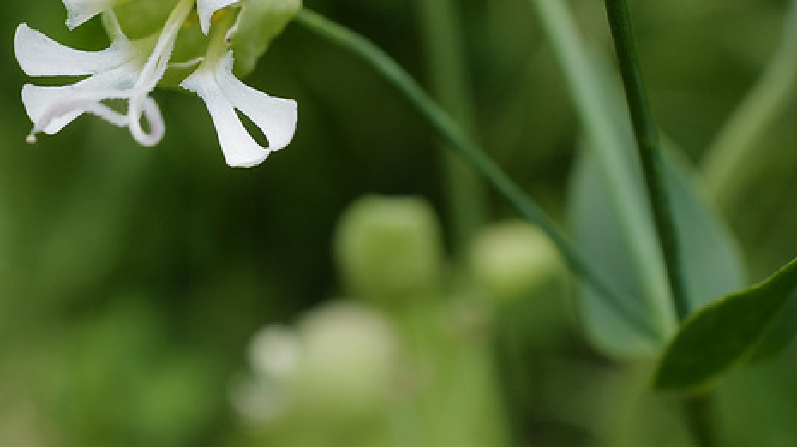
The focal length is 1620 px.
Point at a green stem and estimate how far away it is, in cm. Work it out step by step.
Pixel: (465, 153)
Edge pixels: (304, 9), (653, 331)
Size in pixels = sqrt((653 - 304)^2 + (331 - 9)^2) = 475 px
Physical size: about 2.7 cm
Distance from the camera = focal length * physical size / size in pixels = 1620 * 2.7 / 475 = 9.2 cm
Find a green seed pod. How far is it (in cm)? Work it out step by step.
Pixel: (389, 249)
Edge pixels: (367, 196), (408, 300)
Size in pixels = sqrt((408 - 367)^2 + (300 - 196)^2) = 112 px
Physical size: about 1.0 cm
Distance from the camera = focal length * physical size / size in pixels = 1620 * 1.0 / 112 = 14.5 cm
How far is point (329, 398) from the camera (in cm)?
15.0
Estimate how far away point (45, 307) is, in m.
0.17
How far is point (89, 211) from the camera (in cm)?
16.9
